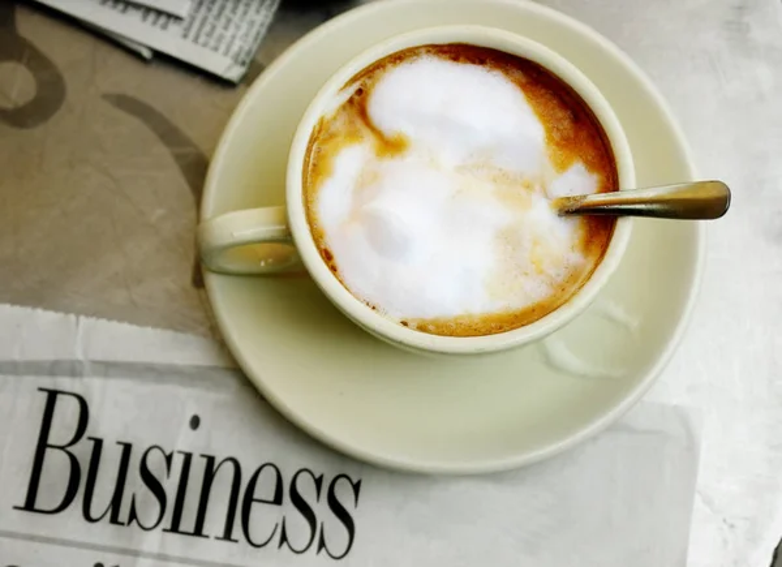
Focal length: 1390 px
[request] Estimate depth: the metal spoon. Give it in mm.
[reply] 382
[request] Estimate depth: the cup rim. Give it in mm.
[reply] 378
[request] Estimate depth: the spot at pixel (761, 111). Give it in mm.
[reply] 489
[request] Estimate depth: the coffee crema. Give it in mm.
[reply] 391
